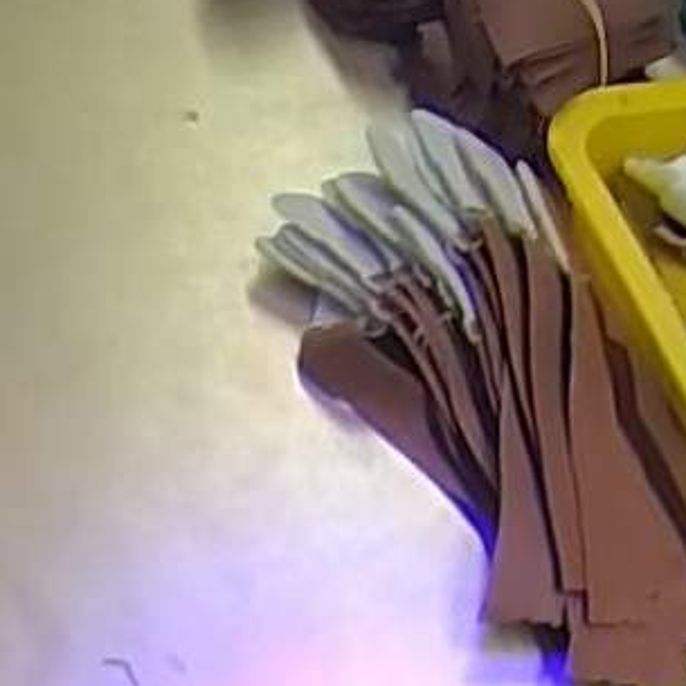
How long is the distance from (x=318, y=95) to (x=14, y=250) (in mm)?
150

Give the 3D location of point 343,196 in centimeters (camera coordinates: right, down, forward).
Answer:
(0.0, -5.6, 53.0)

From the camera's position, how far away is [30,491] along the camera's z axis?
46.3 cm

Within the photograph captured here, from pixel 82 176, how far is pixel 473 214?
165 millimetres

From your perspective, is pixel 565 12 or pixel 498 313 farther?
pixel 565 12

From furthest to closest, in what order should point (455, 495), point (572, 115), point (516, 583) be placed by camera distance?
point (572, 115) > point (455, 495) > point (516, 583)

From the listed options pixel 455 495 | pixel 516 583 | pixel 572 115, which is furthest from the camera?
pixel 572 115

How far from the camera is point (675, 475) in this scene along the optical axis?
1.636ft

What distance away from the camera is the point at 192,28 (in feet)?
2.010

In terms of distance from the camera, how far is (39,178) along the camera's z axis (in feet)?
1.843

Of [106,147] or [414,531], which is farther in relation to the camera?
[106,147]

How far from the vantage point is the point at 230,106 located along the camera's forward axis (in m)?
0.586

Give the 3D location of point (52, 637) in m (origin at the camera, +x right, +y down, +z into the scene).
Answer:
(-0.090, 0.091, 0.430)

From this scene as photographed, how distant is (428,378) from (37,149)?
202 millimetres

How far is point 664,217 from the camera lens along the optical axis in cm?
55.1

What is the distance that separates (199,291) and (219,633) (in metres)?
0.142

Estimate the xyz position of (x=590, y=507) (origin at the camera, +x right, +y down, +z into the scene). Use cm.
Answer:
(8.0, 5.3, 45.3)

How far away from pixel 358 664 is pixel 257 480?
75mm

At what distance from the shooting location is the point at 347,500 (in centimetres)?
47.2

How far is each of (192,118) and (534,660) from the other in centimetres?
27.3

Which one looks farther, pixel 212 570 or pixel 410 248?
pixel 410 248

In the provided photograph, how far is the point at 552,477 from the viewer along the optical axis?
455 millimetres

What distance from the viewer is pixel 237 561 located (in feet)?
1.484
